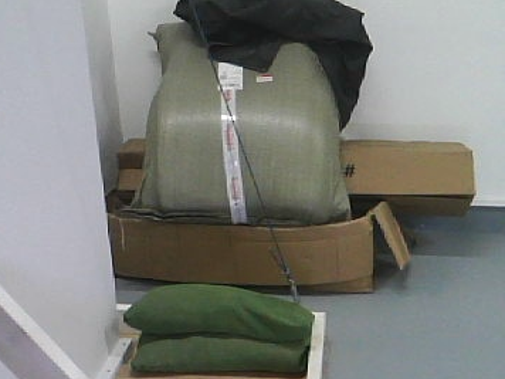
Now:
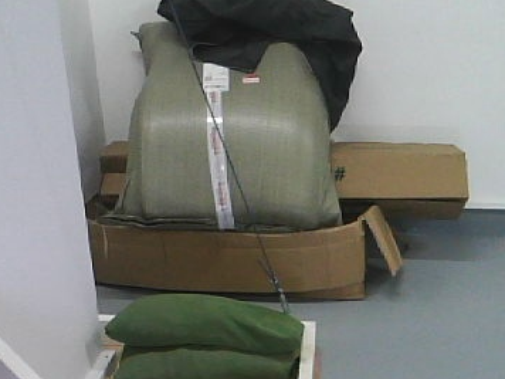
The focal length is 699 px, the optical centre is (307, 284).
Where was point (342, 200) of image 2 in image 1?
[352, 196]
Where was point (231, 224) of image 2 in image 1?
[244, 218]
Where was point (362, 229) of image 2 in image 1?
[371, 224]
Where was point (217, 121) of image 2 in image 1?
[232, 118]
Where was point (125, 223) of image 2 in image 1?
[142, 216]
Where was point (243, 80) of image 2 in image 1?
[256, 79]
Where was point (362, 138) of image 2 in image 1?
[372, 136]
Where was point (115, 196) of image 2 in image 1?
[132, 191]
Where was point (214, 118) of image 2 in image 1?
[229, 116]
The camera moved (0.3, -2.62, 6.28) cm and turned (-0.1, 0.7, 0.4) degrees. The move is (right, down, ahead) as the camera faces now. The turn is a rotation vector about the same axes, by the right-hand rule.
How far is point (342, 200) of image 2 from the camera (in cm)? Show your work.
Match in image 1: (352, 196)
Lens distortion: small
Corrected for the turn = (352, 196) rotated by (0.1, -0.7, -0.4) degrees = (343, 195)
Shift in y = 195 - 200 = -5 px, too small to triangulate
Estimated depth ≈ 228.3 cm
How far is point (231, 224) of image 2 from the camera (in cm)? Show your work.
Match in image 1: (244, 218)
Lens distortion: small
Corrected for the turn = (244, 218) rotated by (0.1, -0.7, -0.4) degrees = (235, 217)
Shift in y = 217 - 224 = -7 px, too small to triangulate
Estimated depth ≈ 201.4 cm
